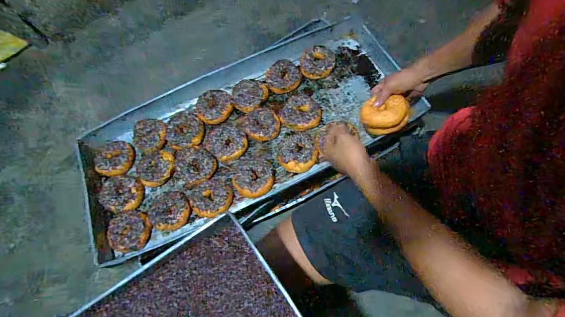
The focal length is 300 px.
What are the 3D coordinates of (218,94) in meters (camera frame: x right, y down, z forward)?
(-0.179, -0.181, 0.852)

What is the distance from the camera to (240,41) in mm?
958

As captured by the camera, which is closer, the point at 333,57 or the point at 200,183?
the point at 200,183

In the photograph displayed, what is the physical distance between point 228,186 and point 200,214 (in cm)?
9.1

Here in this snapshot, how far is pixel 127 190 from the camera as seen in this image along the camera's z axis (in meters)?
0.77

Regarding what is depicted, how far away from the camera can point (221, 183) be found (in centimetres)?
74.3

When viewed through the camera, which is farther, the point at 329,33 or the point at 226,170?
the point at 329,33

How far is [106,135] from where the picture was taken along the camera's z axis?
834mm

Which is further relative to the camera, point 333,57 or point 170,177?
point 333,57

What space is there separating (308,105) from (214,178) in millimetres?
310

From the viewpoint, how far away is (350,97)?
2.691 feet

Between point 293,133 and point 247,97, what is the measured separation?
16.9cm

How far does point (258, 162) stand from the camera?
749 mm

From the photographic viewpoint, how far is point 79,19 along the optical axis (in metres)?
0.86

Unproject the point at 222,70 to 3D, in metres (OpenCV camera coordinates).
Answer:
(-0.171, -0.251, 0.873)

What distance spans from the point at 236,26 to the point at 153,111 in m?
0.35

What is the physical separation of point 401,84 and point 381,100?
0.172 feet

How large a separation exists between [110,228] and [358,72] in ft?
2.45

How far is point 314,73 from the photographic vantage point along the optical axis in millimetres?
845

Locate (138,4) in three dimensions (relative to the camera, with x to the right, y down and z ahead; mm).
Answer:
(-391, -421, 834)

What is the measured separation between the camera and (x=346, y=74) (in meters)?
0.84
